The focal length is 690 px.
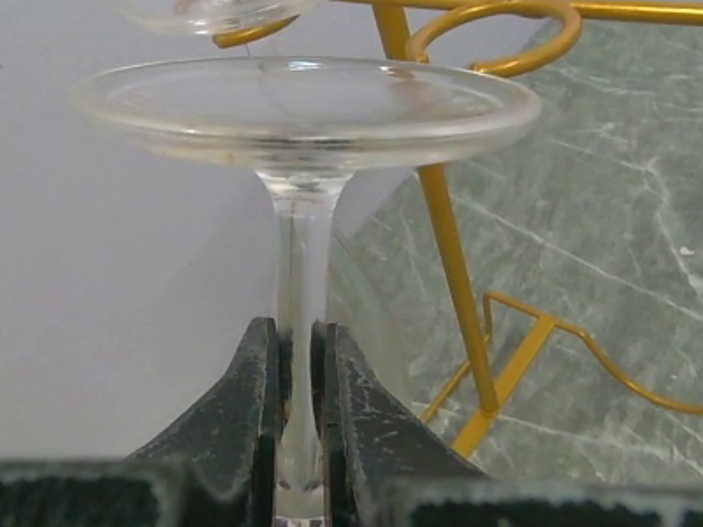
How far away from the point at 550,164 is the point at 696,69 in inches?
7.56

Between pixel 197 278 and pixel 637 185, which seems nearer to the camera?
pixel 197 278

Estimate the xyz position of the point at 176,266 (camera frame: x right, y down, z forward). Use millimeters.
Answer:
(-121, 2, 469)

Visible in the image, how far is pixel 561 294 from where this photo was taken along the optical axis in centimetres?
51.8

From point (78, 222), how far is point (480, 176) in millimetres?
371

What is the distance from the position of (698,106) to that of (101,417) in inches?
22.49

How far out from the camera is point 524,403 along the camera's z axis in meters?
0.46

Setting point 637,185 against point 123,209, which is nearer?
point 123,209

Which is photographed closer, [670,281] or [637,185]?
[670,281]

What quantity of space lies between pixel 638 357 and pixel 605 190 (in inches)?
6.91

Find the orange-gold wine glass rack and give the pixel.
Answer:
[449, 236]

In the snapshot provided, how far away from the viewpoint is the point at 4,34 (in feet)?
1.08

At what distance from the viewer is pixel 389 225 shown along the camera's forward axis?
61.7cm

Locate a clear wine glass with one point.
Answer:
(304,113)

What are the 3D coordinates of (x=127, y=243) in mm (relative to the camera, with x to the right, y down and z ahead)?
(-142, -13, 431)

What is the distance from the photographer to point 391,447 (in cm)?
8.1

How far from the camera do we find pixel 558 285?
52.4 cm

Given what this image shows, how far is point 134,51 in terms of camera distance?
391 millimetres

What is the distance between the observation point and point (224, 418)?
8.9 centimetres
